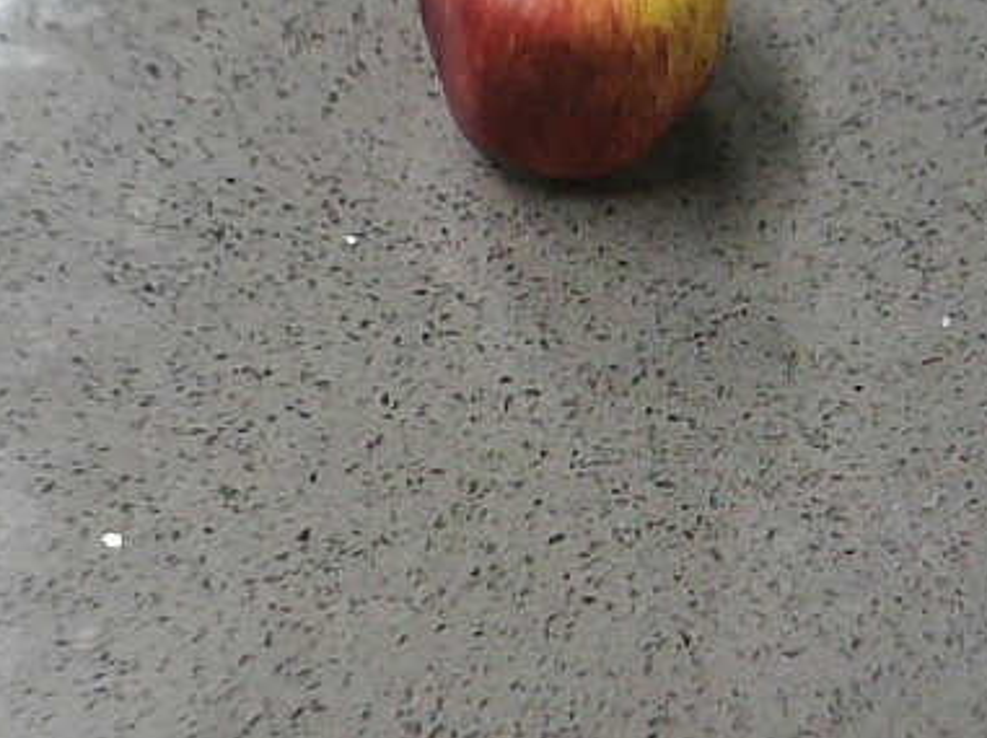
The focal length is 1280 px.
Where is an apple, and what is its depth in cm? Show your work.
Location: (573, 55)
Opposite edges: (436, 64), (713, 64)
Apparent size = 713 - 436 = 277 px
Actual size: about 6.2 cm
Distance = focal length * actual size / apparent size = 1280 * 6.2 / 277 = 28.6 cm
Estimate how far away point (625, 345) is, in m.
0.304
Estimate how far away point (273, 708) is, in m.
0.268
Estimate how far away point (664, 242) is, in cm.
31.4
